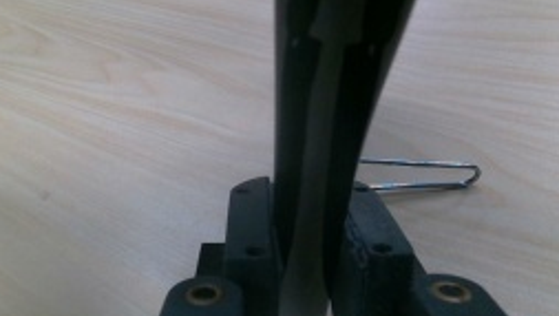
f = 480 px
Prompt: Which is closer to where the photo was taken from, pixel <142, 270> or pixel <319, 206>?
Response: pixel <319, 206>

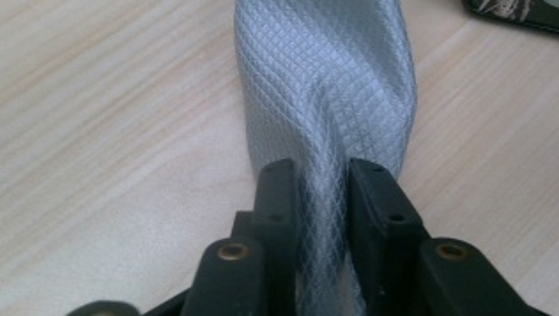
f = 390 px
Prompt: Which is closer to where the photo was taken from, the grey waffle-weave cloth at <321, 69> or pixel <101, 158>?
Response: the grey waffle-weave cloth at <321, 69>

